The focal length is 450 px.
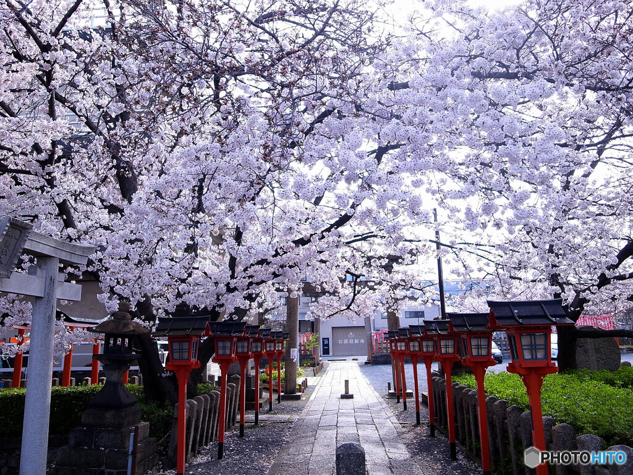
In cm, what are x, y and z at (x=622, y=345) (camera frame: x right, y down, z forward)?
(2789, 984, 4100)

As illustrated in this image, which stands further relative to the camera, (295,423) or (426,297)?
(426,297)

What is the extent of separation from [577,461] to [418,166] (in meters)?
3.71

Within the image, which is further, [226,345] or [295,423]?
[295,423]

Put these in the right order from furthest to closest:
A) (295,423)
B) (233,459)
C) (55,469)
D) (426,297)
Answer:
(426,297), (295,423), (233,459), (55,469)

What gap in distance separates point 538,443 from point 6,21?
10457 millimetres

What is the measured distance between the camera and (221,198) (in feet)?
23.3

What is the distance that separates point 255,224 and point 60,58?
4545 mm

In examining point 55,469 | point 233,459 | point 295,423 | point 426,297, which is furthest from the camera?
point 426,297

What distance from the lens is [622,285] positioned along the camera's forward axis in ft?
41.5

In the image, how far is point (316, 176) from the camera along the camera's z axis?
612 cm

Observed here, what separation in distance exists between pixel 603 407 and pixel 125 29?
8.33 m

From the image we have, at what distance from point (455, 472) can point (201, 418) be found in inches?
177

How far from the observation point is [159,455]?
761 cm

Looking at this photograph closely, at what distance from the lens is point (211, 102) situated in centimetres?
681

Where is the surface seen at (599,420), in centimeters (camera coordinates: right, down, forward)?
(276, 178, 438)

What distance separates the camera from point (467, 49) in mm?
6262

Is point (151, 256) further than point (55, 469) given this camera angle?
Yes

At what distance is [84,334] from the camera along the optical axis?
10.1 m

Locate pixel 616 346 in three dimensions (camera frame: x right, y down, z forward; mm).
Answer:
(8741, 3178, 13086)

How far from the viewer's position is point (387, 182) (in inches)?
242

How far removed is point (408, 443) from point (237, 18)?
27.4 ft

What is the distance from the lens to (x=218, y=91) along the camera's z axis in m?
6.67
